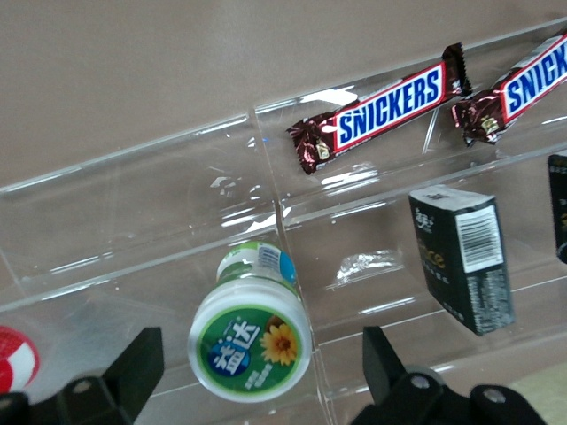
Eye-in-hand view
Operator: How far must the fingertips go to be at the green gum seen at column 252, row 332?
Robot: About 0.010 meters from the green gum seen at column 252, row 332.
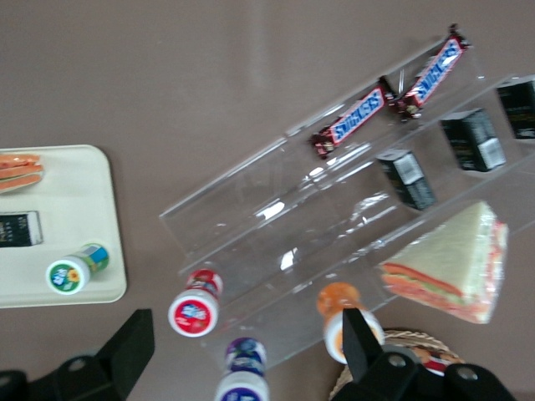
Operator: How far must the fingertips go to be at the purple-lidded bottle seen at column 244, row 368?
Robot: About 0.236 meters from the purple-lidded bottle seen at column 244, row 368.
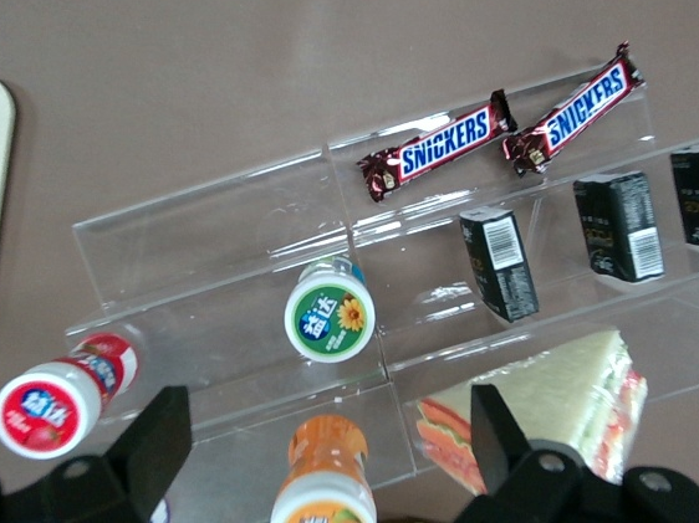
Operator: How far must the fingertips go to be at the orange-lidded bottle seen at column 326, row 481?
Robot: About 0.119 meters from the orange-lidded bottle seen at column 326, row 481.
